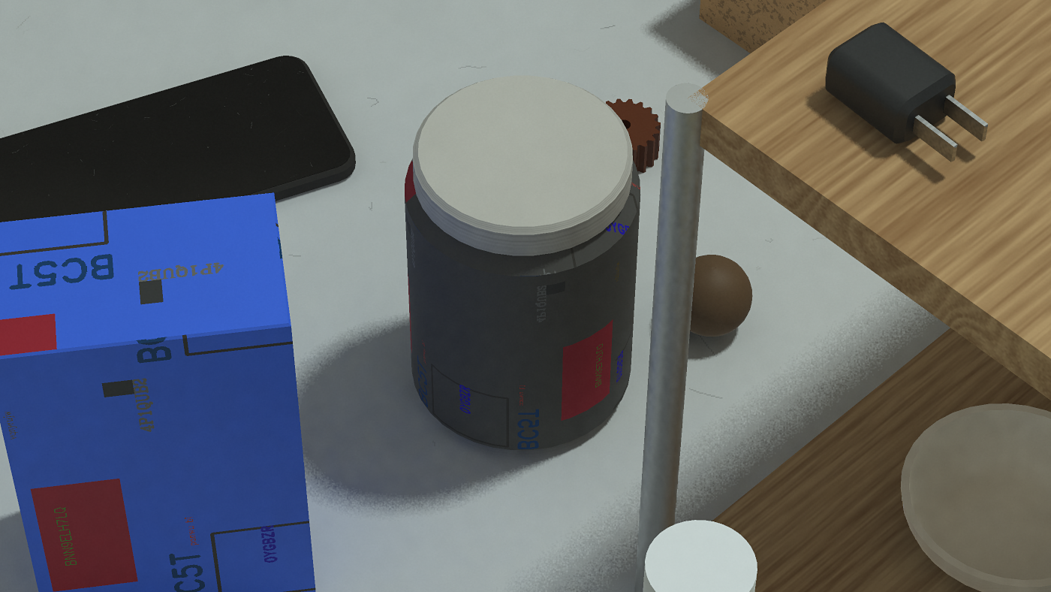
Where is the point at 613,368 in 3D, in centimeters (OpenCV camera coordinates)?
(3.3, 2.7, 102.3)

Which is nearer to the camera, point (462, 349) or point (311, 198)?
point (462, 349)

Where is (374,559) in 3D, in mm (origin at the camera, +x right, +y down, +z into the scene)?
(-56, 98, 1006)

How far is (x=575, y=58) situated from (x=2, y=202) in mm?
254

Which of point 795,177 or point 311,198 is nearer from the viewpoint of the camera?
point 795,177

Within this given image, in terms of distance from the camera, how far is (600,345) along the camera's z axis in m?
1.003

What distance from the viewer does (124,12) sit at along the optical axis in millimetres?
1197

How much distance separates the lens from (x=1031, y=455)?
1.005 m

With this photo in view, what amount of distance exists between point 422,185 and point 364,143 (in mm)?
190

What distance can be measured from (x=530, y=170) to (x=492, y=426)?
0.369ft

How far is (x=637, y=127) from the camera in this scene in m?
1.130

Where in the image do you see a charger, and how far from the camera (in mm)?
(898, 89), 781 mm

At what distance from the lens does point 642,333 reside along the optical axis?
42.44 inches

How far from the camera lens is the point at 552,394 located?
1.009 metres

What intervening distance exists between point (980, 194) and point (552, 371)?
258 mm

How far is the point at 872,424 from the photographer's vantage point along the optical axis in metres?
1.029

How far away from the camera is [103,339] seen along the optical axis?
0.870 metres

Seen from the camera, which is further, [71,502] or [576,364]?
[576,364]
